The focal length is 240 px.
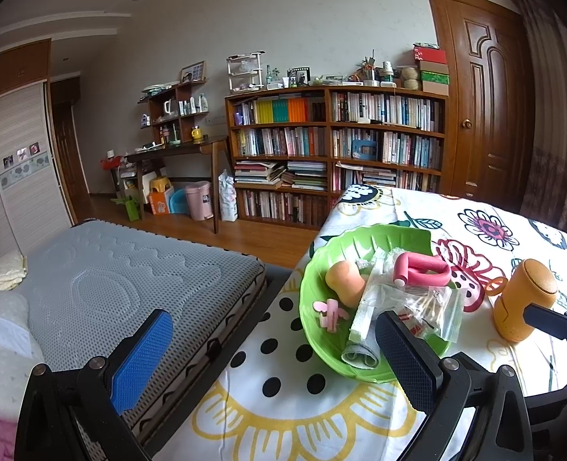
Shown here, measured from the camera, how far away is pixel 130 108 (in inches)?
89.88

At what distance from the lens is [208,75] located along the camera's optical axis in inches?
70.55

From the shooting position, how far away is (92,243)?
1.08 m

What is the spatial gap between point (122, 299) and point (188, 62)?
7.233ft

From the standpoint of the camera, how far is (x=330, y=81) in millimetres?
1353

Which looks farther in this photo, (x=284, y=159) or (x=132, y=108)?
(x=132, y=108)

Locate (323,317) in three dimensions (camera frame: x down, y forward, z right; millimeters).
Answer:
(84, 223, 40)

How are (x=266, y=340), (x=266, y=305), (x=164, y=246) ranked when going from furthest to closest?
(x=164, y=246), (x=266, y=305), (x=266, y=340)

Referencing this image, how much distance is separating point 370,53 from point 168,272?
70.82 inches

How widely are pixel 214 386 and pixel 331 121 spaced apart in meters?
1.61

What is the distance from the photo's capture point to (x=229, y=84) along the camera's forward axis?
5.278 feet

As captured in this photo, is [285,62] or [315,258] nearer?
[315,258]

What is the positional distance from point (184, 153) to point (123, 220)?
1221 millimetres

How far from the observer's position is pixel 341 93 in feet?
4.60

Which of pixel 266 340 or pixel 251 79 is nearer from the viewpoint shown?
pixel 266 340

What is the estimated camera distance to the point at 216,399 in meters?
0.17

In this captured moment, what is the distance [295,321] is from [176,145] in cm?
208.3

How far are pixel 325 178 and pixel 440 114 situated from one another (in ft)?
3.16

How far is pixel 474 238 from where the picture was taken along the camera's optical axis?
0.34 metres

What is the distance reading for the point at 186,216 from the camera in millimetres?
2253

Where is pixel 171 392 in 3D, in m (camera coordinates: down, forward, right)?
(0.391, 0.441, -0.270)

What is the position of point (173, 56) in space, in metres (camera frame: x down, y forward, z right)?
(-1.813, 1.804, -1.098)

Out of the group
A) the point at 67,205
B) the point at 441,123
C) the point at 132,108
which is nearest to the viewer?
the point at 441,123
